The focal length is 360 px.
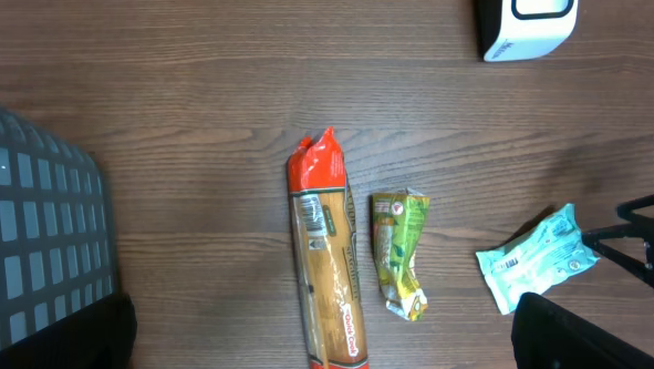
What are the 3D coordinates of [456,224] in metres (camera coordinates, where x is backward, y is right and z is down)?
(-0.444, 0.159, 0.049)

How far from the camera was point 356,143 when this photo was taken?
440 millimetres

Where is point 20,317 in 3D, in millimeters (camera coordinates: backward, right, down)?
(-219, -192, 83)

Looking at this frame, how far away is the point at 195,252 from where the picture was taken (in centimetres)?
41.3

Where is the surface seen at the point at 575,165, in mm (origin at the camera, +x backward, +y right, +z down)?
(-464, 319, -24)

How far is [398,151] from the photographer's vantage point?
44.4 cm

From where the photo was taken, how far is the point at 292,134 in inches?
17.07

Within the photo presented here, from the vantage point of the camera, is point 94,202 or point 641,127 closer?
point 94,202

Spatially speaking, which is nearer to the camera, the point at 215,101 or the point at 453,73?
the point at 215,101

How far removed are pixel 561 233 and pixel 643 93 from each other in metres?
0.23

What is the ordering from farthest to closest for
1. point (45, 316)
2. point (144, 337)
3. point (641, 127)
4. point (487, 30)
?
point (641, 127), point (487, 30), point (144, 337), point (45, 316)

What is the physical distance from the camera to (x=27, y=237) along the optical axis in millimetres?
235

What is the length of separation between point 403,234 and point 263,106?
220 millimetres

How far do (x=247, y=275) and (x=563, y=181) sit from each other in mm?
412

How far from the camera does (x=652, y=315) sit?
457 millimetres

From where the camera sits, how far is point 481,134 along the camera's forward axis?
1.494 feet

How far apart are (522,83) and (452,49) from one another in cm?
10.2

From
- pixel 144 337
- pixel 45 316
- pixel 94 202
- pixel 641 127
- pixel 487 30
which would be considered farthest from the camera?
pixel 641 127

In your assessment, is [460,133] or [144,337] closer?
[144,337]

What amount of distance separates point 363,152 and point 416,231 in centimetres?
11.6

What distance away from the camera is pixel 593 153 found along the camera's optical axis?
467 millimetres

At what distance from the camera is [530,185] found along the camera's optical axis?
0.46m
